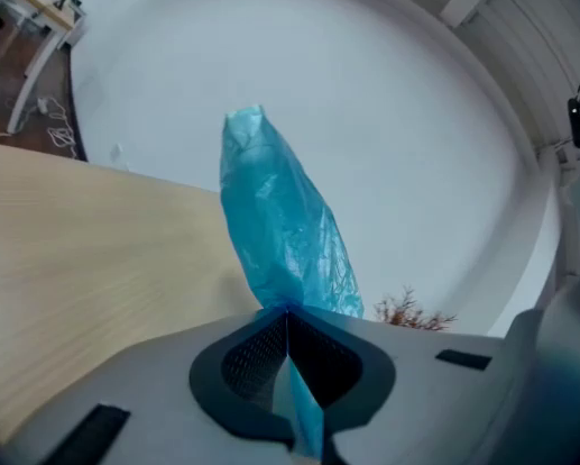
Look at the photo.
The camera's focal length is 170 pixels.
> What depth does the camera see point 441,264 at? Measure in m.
The camera is 0.709 m from point 441,264.
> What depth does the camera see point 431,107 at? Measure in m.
The camera is 0.614 m from point 431,107.
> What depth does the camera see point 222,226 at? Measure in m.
The camera is 0.455 m from point 222,226.
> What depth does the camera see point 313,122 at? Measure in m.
The camera is 0.659 m from point 313,122.
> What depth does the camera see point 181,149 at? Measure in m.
The camera is 0.669 m from point 181,149.
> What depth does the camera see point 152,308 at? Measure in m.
The camera is 0.146 m from point 152,308.
